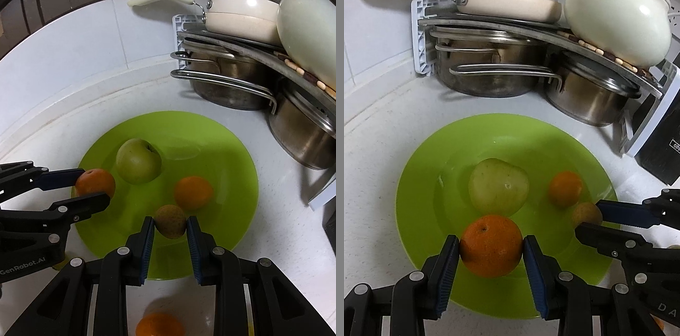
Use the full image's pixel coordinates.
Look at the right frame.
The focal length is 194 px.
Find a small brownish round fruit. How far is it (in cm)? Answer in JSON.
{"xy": [586, 213], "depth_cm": 13.6}
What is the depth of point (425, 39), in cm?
24.6
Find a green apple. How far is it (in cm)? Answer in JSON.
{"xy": [498, 186], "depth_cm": 14.1}
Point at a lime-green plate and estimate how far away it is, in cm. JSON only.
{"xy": [417, 178], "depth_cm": 17.1}
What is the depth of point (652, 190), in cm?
22.0
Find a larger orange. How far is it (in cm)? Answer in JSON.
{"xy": [490, 260], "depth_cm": 10.5}
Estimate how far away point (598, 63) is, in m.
0.225
